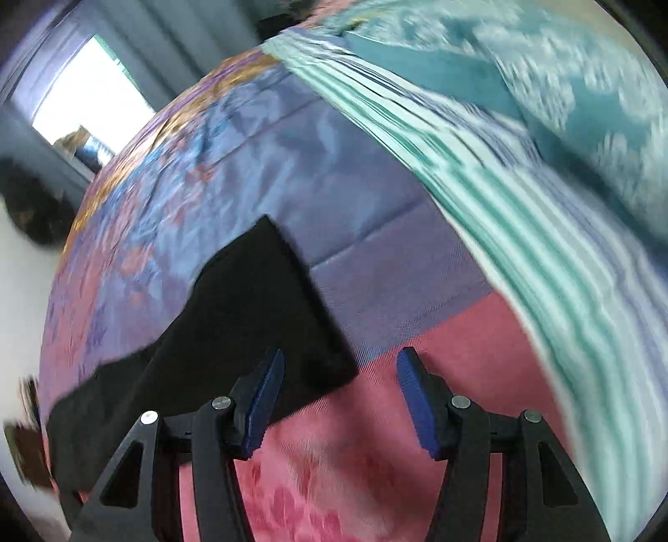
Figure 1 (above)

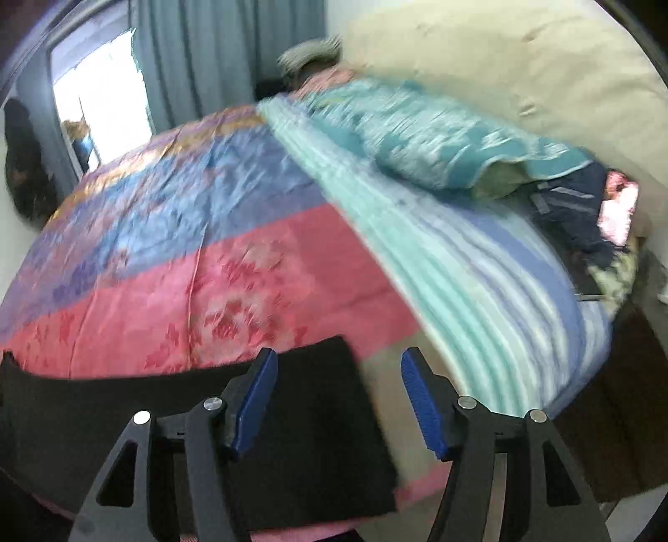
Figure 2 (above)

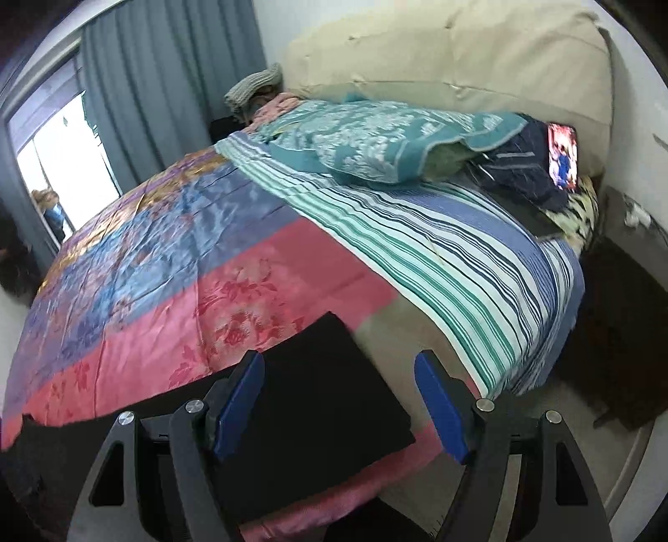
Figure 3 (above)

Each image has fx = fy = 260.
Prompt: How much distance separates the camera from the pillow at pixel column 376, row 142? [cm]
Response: 38.2

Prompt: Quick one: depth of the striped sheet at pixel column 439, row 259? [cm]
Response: 28.1

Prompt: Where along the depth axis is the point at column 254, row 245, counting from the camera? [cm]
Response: 39.9

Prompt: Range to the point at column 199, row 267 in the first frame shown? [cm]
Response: 21.8

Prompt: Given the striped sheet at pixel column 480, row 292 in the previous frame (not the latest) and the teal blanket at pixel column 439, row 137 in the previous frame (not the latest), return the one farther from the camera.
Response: teal blanket

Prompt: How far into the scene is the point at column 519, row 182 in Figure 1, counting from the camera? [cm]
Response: 13.6

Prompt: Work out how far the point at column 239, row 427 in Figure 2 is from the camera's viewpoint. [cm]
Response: 6.4

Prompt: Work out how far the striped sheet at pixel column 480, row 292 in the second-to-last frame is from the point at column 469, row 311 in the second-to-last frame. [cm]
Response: 2.8

